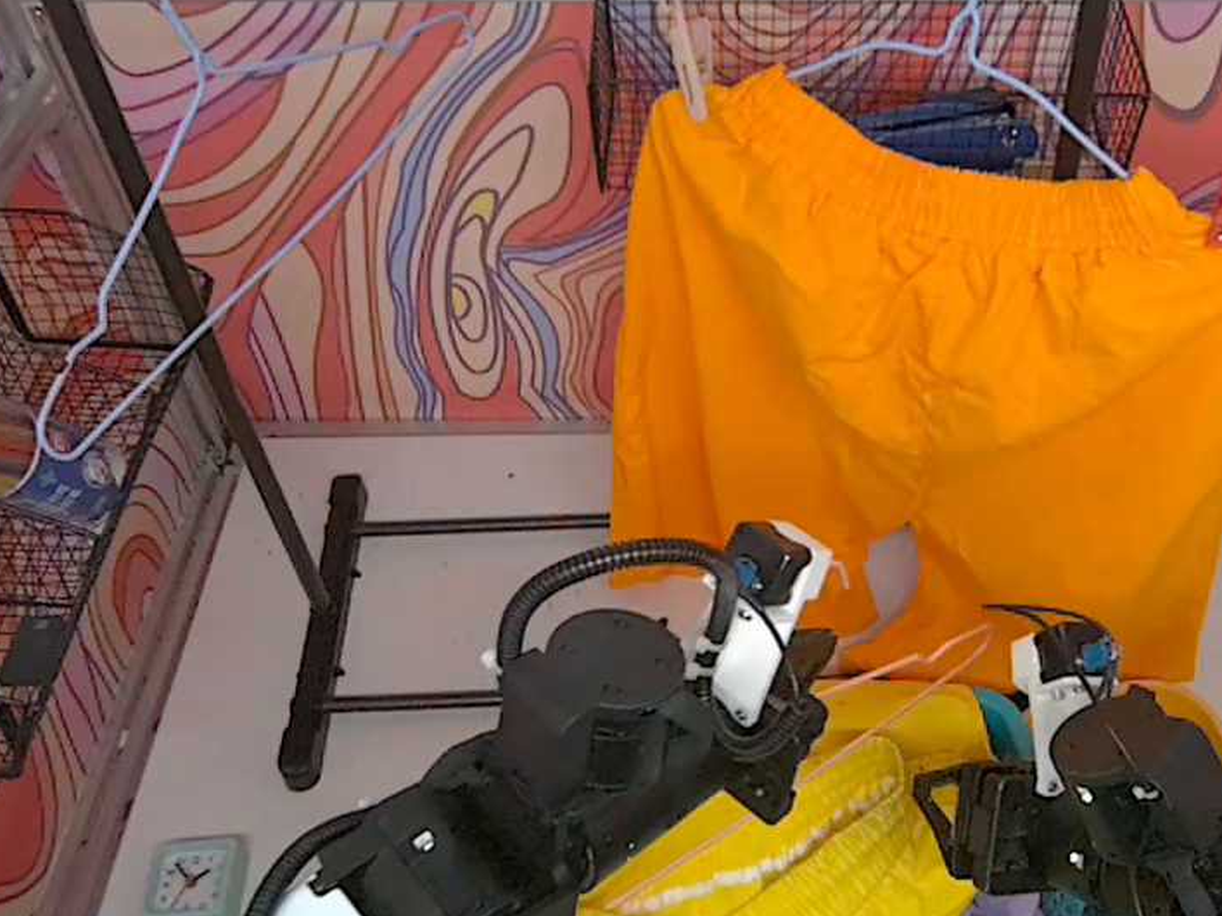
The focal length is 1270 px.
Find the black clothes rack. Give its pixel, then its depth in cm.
(332, 706), 102.2 cm
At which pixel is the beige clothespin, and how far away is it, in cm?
(695, 49), 76.3 cm
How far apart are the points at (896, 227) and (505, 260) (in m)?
0.49
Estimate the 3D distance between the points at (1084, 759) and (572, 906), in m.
0.24
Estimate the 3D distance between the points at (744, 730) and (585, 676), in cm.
12.2
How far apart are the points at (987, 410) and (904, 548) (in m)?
0.28
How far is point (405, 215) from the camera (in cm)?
108.9
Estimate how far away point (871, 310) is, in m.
0.79
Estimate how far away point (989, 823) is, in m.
0.67
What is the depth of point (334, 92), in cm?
100.0
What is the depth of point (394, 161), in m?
1.05
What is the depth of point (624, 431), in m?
0.99
